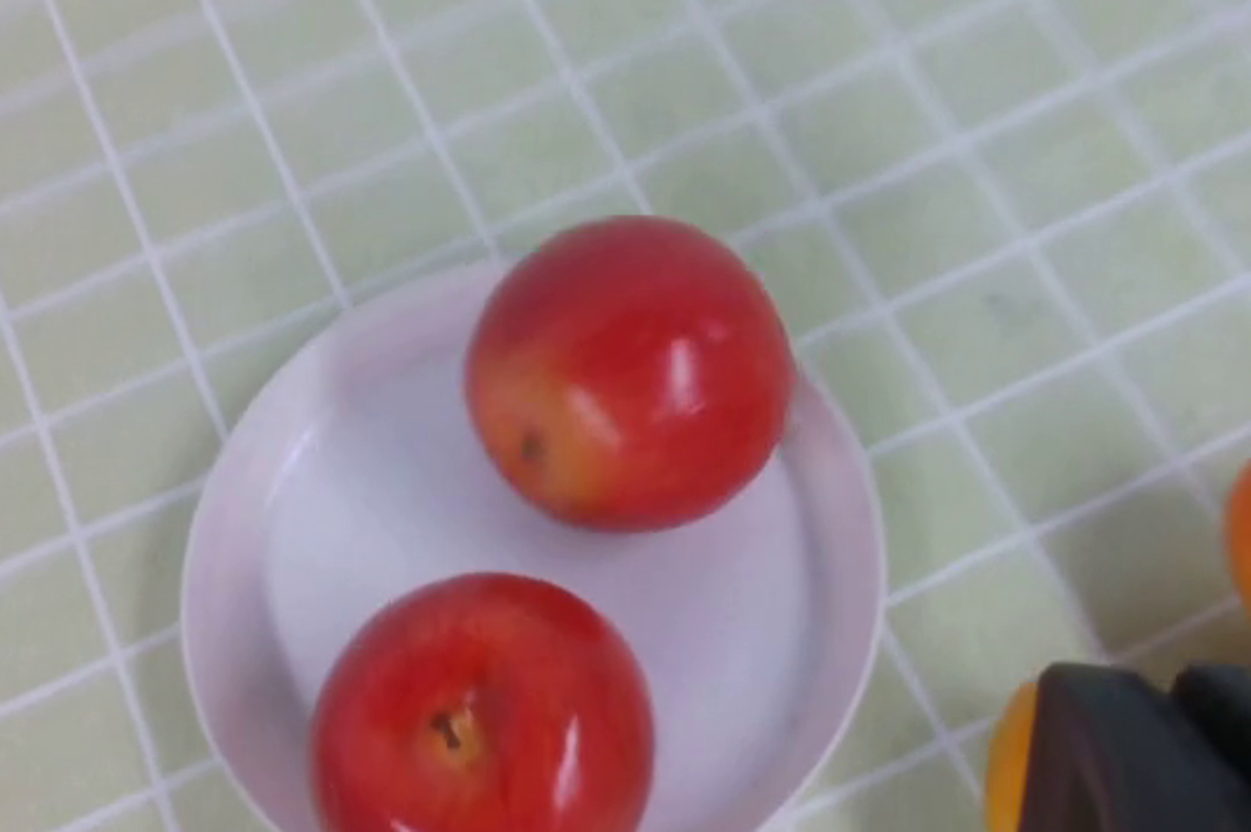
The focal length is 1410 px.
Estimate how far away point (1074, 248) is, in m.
0.417
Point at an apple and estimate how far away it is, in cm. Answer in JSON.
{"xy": [482, 737], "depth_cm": 30.1}
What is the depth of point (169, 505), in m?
0.410
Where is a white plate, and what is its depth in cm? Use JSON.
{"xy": [351, 491], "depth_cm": 40.2}
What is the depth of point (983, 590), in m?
0.380
